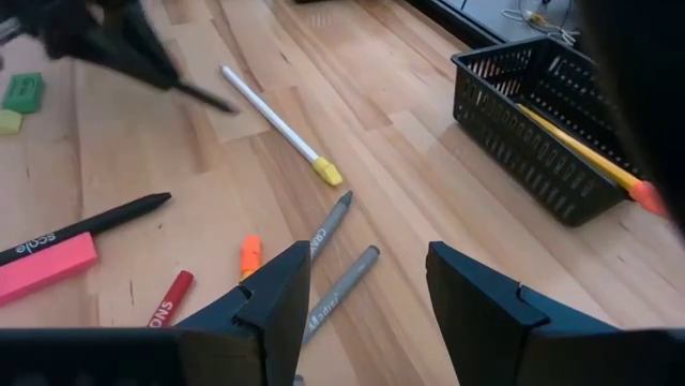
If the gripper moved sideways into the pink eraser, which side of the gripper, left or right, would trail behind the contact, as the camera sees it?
right
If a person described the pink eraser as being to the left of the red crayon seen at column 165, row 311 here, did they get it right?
yes
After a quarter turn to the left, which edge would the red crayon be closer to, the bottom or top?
bottom
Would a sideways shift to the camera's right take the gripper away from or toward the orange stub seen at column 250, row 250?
away from
